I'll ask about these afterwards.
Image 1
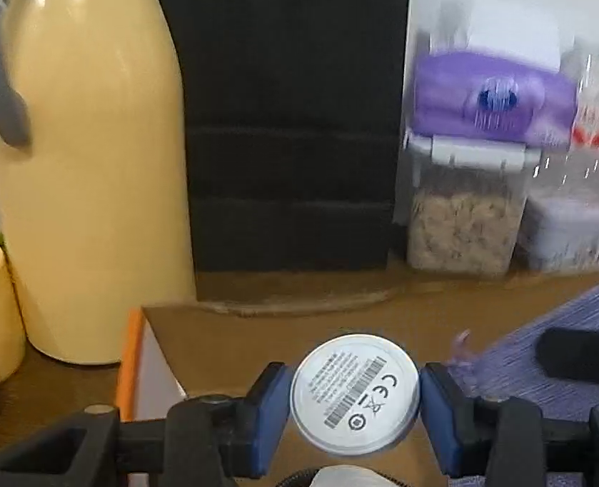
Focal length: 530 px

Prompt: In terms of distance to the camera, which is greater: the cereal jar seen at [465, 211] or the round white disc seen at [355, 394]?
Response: The cereal jar is farther.

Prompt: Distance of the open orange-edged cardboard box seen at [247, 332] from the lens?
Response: The open orange-edged cardboard box seen at [247, 332] sits about 301 millimetres away.

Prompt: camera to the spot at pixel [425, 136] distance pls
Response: 424 millimetres.

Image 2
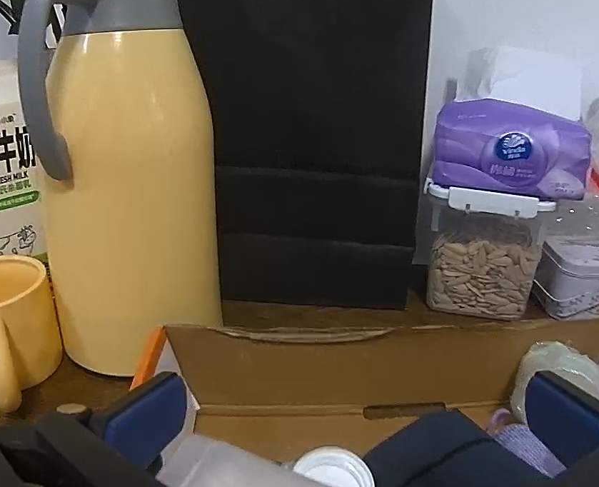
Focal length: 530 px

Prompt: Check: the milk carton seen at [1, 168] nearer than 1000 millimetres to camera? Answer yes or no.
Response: Yes.

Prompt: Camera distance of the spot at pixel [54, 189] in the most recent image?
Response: Around 338 millimetres.

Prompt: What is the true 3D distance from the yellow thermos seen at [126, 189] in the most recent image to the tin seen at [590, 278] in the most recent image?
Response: approx 412 millimetres

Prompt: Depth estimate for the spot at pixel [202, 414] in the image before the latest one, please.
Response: Close to 98 millimetres.

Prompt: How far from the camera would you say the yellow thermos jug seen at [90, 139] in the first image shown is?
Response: Estimated at 289 millimetres.

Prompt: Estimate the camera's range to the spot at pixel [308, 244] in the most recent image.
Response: Looks like 489 millimetres.

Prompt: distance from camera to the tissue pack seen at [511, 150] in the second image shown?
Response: Roughly 412 millimetres.

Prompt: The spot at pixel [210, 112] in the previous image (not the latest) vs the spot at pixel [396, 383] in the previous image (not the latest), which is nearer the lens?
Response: Going with the spot at pixel [396, 383] in the previous image (not the latest).

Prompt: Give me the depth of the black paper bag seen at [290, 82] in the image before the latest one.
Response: 416 millimetres from the camera.

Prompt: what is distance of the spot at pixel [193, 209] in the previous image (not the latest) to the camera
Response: 456 millimetres.

